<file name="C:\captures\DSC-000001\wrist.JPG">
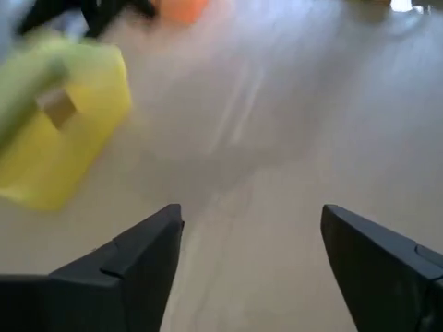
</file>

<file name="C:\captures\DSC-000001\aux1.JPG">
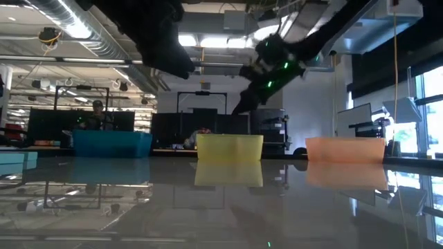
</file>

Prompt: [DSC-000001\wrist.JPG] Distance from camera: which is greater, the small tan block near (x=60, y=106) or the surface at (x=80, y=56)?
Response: the surface at (x=80, y=56)

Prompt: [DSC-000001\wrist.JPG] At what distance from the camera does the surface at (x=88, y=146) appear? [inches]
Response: 12.1 inches

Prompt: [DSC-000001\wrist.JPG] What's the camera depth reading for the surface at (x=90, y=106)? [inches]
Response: 11.5 inches

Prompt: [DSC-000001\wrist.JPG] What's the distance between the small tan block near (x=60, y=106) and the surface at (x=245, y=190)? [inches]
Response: 7.7 inches

